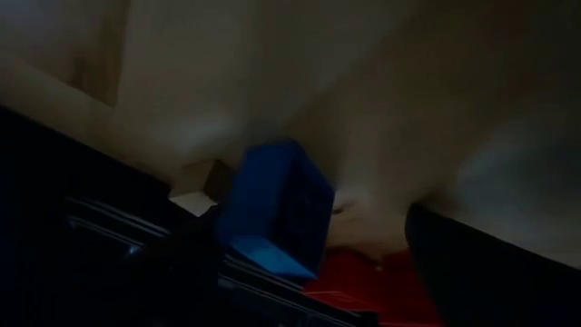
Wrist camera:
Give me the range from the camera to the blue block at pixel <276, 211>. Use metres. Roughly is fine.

The camera is 0.08 metres from the blue block at pixel <276, 211>.

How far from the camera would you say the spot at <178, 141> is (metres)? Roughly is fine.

Maybe 0.11 metres.

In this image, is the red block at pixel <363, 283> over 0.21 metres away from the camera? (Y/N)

N

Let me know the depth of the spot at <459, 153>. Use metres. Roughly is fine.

It's about 0.08 metres away.

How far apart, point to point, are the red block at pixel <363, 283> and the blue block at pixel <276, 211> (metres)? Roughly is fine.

Best guess: 0.08 metres.

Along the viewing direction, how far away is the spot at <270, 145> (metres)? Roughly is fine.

Around 0.09 metres.

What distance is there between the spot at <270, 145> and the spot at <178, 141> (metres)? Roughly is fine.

That's roughly 0.04 metres.

